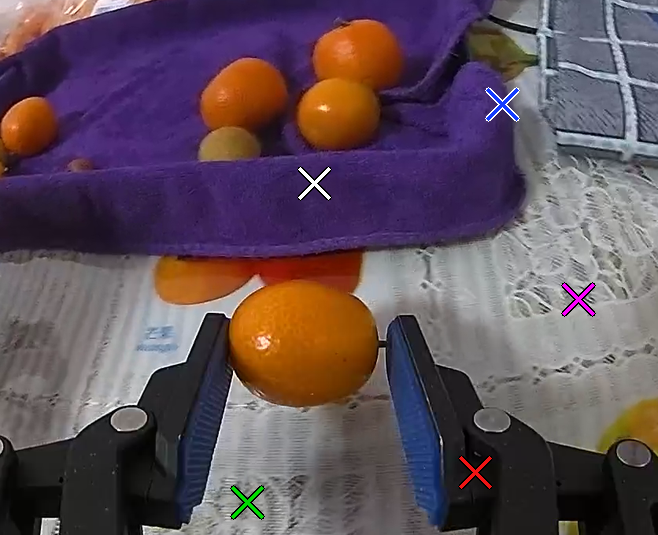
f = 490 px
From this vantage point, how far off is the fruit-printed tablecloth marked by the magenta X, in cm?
The camera is 14.4 centimetres from the fruit-printed tablecloth marked by the magenta X.
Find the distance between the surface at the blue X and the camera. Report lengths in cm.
Somewhere near 16.1 centimetres.
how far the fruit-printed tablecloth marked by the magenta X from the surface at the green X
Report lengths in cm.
Roughly 11.9 centimetres in a straight line.
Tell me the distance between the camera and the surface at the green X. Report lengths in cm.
12.6 centimetres, roughly.
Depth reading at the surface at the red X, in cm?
7.4 centimetres.
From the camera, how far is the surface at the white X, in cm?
15.6 centimetres.
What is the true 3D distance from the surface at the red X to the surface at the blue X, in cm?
Around 13.2 centimetres, point to point.
